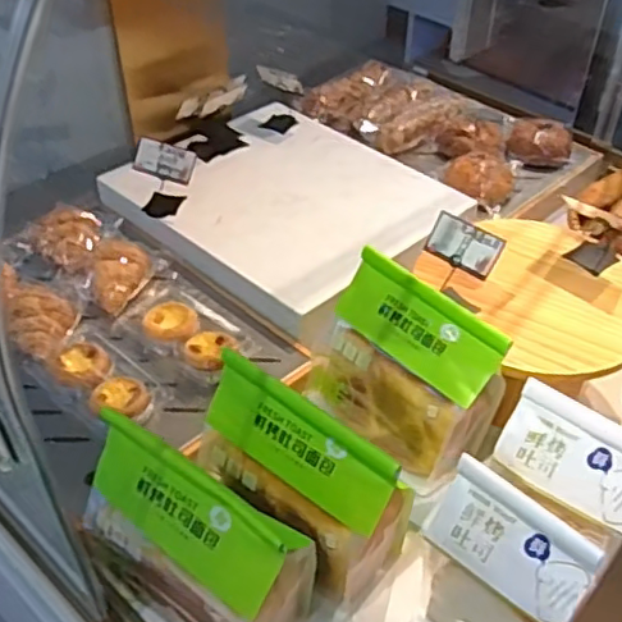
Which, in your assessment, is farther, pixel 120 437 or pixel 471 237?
pixel 471 237

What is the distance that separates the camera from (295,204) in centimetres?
109.1

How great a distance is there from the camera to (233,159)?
121.0 cm

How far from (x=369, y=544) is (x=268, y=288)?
0.392 metres

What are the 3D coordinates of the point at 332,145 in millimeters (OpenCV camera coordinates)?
(36, -270, 1241)

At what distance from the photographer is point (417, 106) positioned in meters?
1.357

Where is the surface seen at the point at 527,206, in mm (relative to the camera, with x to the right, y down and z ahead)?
(357, -171, 1224)

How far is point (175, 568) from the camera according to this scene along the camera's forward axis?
2.095 feet

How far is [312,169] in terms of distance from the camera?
1170 millimetres

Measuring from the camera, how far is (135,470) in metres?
0.647

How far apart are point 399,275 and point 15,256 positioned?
55.5cm

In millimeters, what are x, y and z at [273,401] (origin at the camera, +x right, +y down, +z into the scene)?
(-35, 85, 698)

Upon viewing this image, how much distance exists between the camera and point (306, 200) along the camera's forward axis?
1097mm

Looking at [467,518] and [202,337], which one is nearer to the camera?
[467,518]

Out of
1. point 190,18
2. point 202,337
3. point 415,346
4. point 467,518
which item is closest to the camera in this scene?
point 467,518

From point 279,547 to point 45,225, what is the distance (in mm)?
678

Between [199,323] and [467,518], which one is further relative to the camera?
[199,323]

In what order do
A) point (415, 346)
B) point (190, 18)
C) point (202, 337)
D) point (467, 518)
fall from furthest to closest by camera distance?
point (190, 18) → point (202, 337) → point (415, 346) → point (467, 518)

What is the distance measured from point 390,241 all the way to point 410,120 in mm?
369

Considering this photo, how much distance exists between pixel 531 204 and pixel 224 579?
852 millimetres

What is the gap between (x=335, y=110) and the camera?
54.13 inches

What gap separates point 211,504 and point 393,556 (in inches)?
9.41

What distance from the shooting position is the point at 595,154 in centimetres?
131.6
